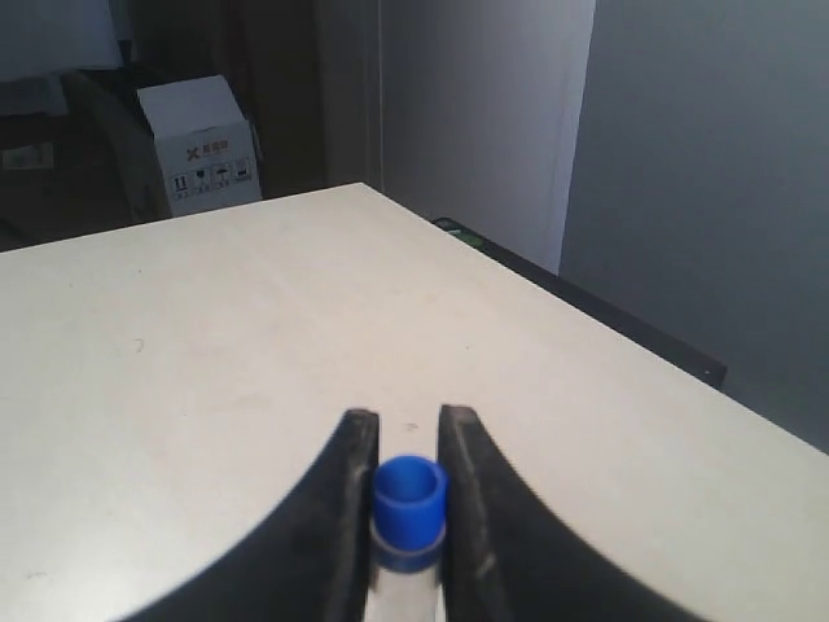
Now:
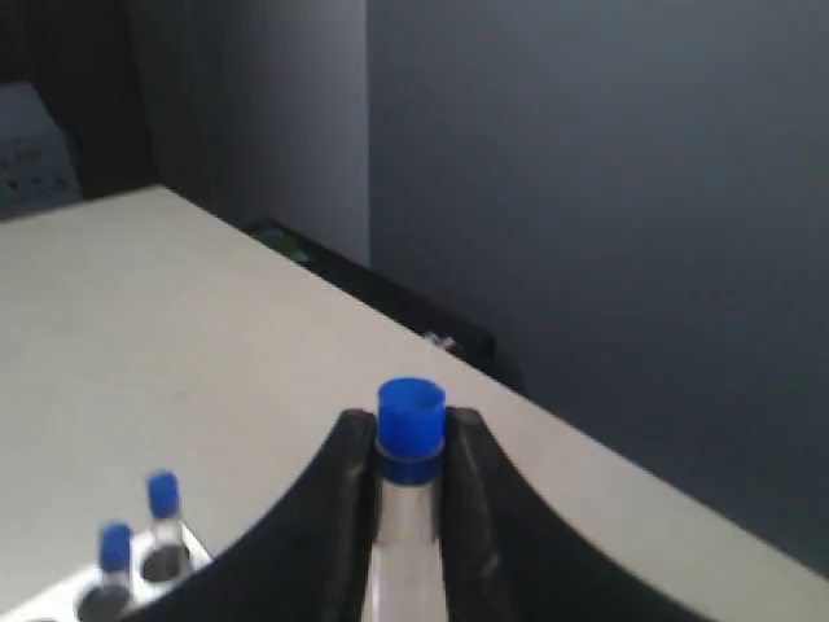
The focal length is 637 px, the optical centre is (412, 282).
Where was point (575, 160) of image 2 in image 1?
out of view
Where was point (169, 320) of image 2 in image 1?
[386, 331]
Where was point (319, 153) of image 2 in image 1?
[511, 150]
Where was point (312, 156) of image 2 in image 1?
[503, 153]
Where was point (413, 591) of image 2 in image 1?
moved
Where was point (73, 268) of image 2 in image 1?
[278, 263]
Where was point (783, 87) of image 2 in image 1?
out of view
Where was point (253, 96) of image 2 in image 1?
[440, 89]
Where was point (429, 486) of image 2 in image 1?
moved
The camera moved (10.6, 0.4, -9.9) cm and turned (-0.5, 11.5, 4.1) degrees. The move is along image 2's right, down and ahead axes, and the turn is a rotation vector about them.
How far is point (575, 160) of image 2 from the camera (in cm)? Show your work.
Match in image 1: out of view, so can't triangulate
Depth by eye ≈ 74.1 cm
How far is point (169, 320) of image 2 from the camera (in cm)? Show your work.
Match in image 1: (386, 331)
Lens distortion: small
Corrected for the turn = (386, 331) rotated by (0.5, -11.5, -4.1) degrees = (259, 333)
Shift in x = 259 - 169 = 90 px
Pixels from centre = 259 - 412 = -153 px
Depth = (focal length · move right - pixels from centre · move ahead) / shift = (637 · 10.6 - (-153) · (-9.9)) / 90 = (6752.2 - 1514.7) / 90 = 5237.5 / 90 = 58.2 cm
